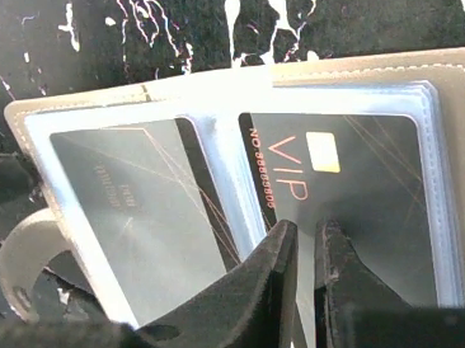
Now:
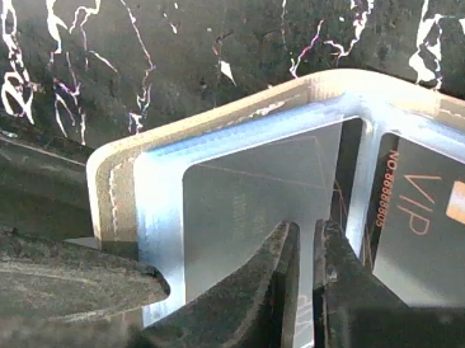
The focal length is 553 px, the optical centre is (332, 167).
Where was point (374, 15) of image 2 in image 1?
[195, 60]
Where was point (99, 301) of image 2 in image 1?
out of view
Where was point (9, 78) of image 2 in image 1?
out of view
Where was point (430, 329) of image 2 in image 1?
on the gripper
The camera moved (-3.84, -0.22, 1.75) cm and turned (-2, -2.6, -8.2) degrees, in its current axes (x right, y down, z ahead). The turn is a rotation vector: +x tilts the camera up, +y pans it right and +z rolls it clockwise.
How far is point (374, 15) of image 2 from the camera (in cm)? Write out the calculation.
In image 1: (195, 60)
Lens distortion: small
Corrected for the turn = (195, 60) rotated by (2, 2.6, 8.2) degrees = (238, 24)
Shift in x = 238 − 374 = -136 px
Pixels from centre = 238 − 332 = -94 px
Depth = (focal length × move right − pixels from centre × move ahead) / shift = (553 × (-3.84) − (-94) × 1.75) / (-136) = (-2123.52 − (-164.5)) / (-136) = -1959.02 / (-136) = 14.4 cm
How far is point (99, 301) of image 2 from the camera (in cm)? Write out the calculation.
In image 1: out of view, so can't triangulate
Estimated depth ≈ 11.5 cm
